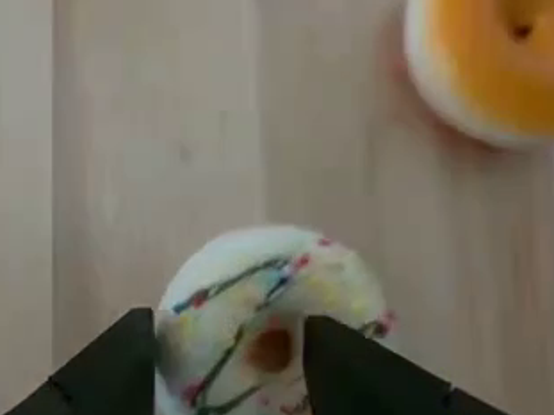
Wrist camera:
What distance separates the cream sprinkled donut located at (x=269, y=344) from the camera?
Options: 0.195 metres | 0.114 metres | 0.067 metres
0.114 metres

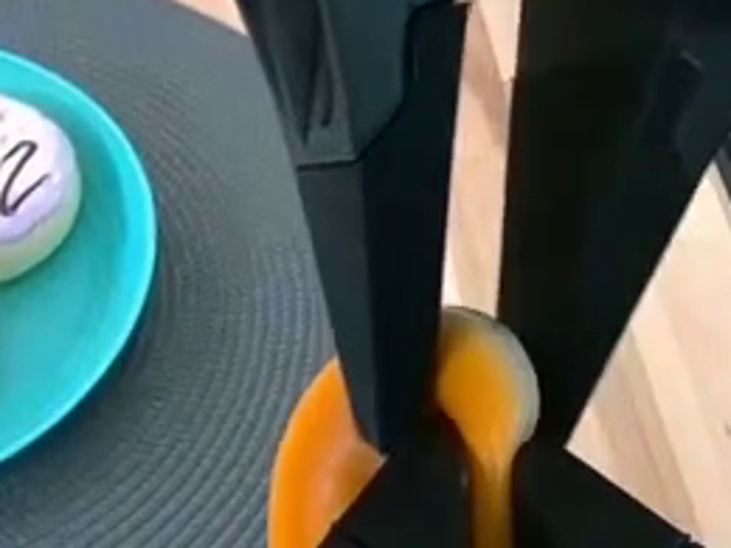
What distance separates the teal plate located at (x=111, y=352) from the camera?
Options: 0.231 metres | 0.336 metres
0.336 metres

